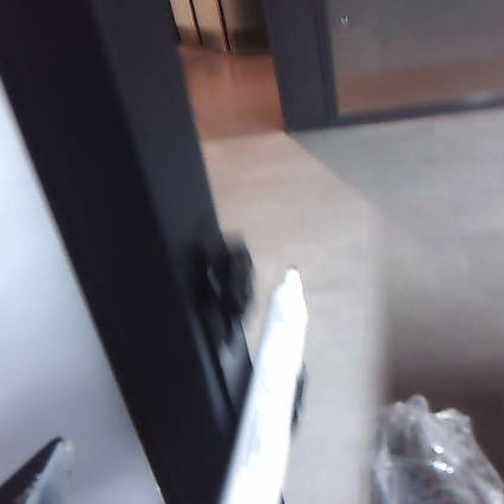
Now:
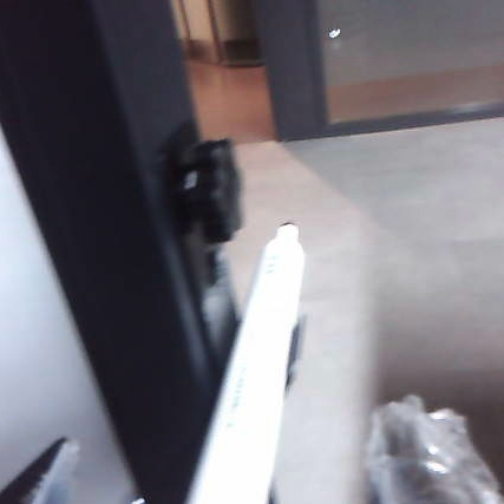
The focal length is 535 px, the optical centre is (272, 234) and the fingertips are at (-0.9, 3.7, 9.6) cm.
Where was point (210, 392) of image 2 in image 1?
[228, 437]
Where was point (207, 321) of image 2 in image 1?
[224, 374]
